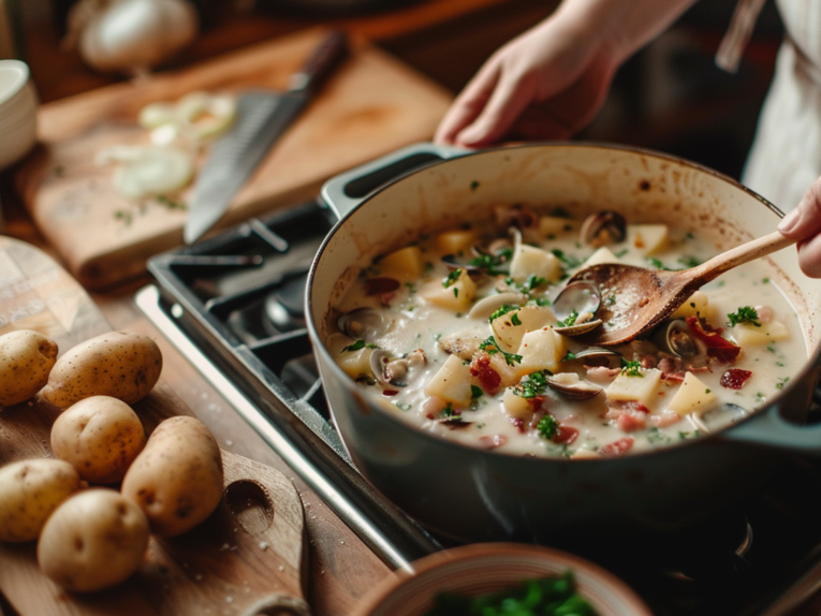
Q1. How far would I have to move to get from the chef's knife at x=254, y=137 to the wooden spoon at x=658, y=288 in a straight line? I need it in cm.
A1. About 40.2 centimetres.

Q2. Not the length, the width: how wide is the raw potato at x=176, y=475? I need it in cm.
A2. About 5.7 centimetres.

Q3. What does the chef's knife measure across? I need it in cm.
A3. About 3.6 centimetres.

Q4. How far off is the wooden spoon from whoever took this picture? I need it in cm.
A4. About 59.2 centimetres.

